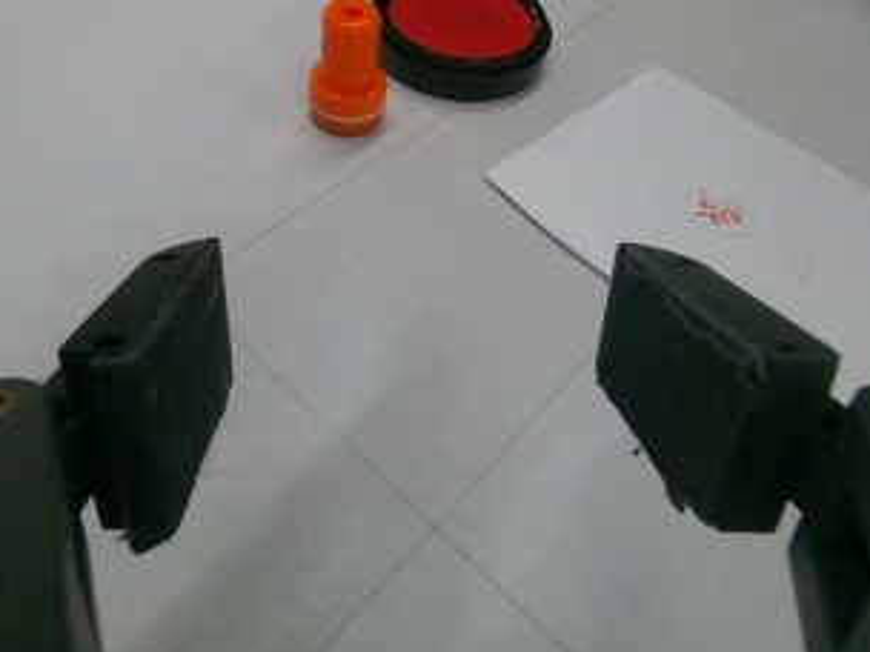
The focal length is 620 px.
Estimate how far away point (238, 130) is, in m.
0.203
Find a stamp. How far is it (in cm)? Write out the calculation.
Pixel: (347, 70)
Endpoints: (313, 68), (382, 68)
Apparent span = 382 − 313 = 69 px
Physical span ≈ 2.2 cm
Distance = focal length × physical span / apparent span = 620 × 2.2 / 69 = 19.8 cm
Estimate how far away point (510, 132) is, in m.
0.215
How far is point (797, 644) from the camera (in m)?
0.131
